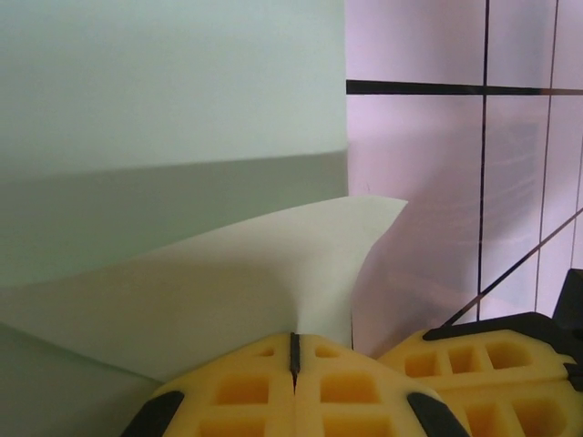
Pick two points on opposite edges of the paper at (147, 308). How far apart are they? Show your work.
True size ~ 8.3 cm
Opposite edges: (27, 332), (358, 269)
Apparent size = sqrt((358 - 27)**2 + (332 - 269)**2) = 337 px
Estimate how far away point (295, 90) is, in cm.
8.8
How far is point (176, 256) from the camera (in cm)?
7.2
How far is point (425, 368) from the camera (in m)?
0.115
